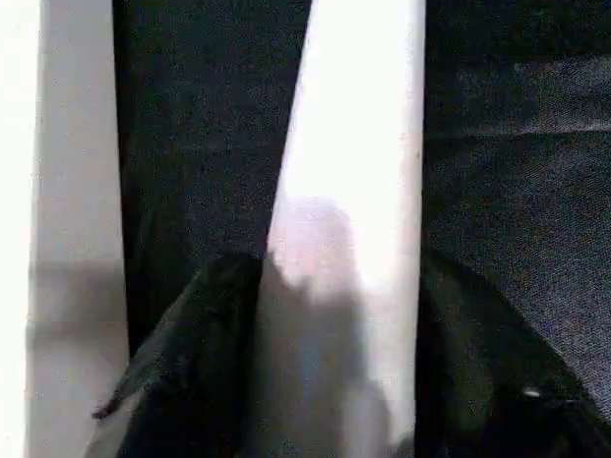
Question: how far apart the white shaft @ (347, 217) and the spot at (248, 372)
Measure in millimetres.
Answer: 40 millimetres.

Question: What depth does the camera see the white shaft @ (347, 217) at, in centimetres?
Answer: 8.5 centimetres.

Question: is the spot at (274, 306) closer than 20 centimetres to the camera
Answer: Yep.

